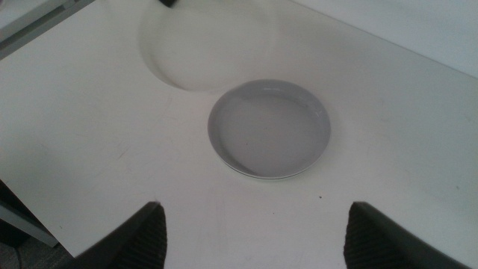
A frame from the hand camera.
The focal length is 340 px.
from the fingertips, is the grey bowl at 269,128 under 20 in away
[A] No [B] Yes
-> [B]
